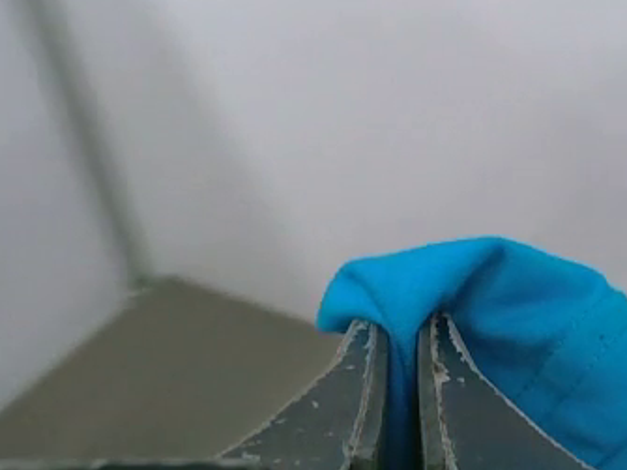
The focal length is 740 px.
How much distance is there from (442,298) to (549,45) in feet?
1.666

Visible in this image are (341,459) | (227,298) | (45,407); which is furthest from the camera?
(227,298)

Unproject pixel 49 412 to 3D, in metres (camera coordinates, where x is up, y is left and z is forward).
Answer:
(-0.211, 0.308, 0.924)

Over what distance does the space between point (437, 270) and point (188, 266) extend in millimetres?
979

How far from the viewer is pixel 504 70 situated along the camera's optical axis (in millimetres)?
615

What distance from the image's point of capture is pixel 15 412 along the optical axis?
0.935 metres

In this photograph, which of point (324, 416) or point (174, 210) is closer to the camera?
point (324, 416)

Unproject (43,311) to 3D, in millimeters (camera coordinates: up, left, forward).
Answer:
(-104, 360, 1056)

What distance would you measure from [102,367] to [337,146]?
0.434m

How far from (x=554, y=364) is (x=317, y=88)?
637 mm

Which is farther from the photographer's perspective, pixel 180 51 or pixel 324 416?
pixel 180 51

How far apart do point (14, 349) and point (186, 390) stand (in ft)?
0.887

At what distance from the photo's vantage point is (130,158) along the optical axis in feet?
3.314

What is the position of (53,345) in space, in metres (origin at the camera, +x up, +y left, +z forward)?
(-0.151, 0.352, 1.070)

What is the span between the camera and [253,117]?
0.826m

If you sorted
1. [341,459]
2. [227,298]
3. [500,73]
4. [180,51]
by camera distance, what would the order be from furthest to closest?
[227,298] > [180,51] > [500,73] > [341,459]

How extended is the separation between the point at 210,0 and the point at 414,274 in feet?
2.275

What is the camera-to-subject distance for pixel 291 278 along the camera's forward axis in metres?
0.959

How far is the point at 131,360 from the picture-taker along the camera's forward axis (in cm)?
97.5

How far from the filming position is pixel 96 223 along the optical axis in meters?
1.087

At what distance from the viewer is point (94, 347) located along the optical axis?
1.009m

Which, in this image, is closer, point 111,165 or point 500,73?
point 500,73

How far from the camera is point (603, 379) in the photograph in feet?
0.457
